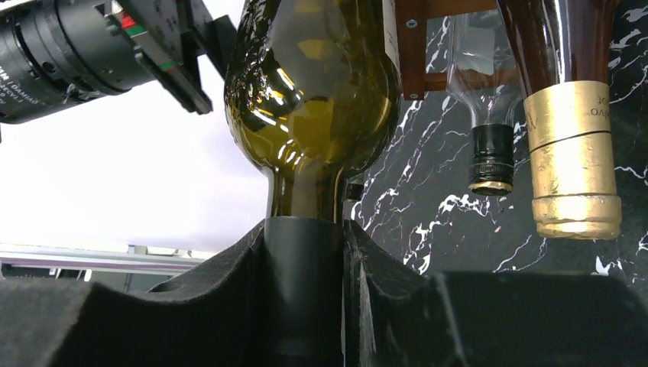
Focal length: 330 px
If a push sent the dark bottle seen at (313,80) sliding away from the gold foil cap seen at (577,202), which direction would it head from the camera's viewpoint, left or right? left
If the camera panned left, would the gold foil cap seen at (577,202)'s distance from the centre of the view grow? yes
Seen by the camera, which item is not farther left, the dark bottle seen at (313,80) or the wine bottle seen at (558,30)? the wine bottle
